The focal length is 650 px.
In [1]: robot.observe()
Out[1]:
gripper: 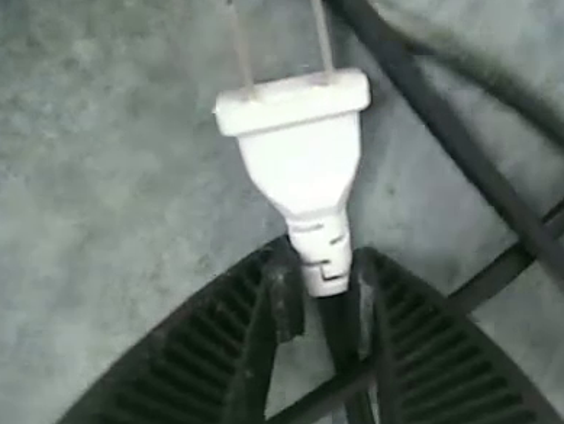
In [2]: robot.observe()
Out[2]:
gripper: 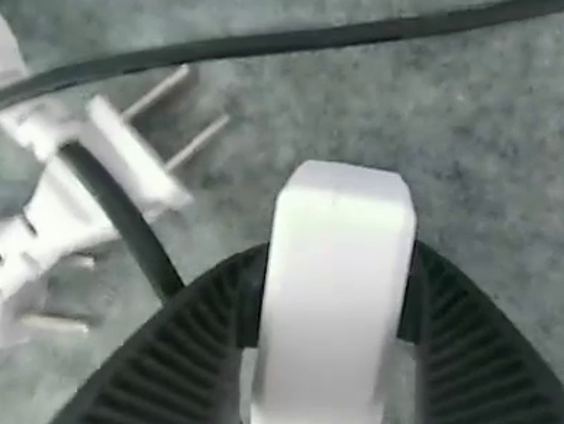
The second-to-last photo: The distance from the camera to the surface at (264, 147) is 104 mm.
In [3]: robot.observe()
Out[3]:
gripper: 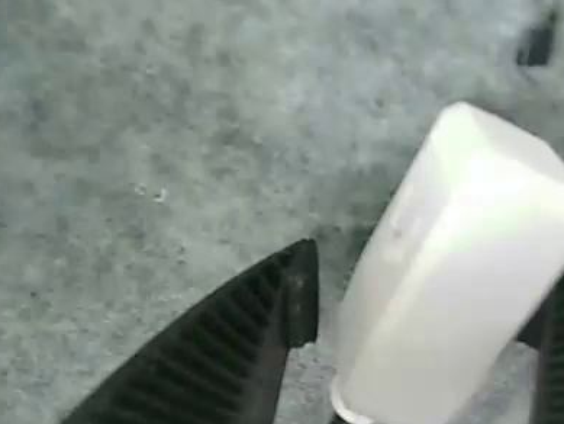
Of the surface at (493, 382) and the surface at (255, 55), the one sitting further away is the surface at (493, 382).
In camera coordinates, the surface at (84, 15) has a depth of 110 mm.
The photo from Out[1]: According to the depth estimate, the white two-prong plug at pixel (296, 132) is 103 mm from the camera.
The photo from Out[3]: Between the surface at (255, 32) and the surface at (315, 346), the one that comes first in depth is the surface at (255, 32).
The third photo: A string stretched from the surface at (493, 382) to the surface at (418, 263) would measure 56 mm.
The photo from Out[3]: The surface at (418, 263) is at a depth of 96 mm.
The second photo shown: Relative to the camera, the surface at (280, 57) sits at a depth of 123 mm.
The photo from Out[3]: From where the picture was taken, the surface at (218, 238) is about 128 mm away.
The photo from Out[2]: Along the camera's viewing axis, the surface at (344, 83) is 122 mm out.
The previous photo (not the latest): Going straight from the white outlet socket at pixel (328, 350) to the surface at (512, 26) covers 66 mm.
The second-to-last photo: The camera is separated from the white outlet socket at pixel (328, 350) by 109 mm.
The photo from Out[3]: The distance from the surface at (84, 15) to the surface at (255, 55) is 28 mm.
